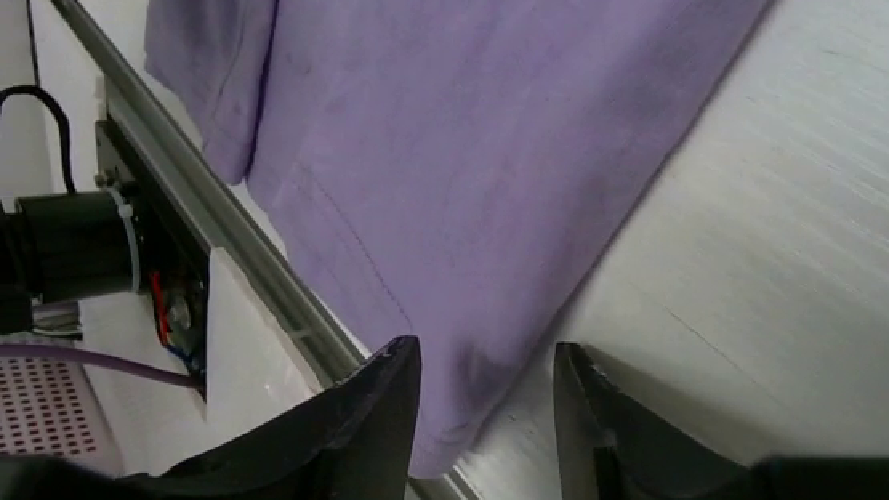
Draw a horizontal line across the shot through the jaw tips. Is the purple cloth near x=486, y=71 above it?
Yep.
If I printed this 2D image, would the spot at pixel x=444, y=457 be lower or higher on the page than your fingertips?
Lower.
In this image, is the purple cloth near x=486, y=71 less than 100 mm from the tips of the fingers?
Yep.
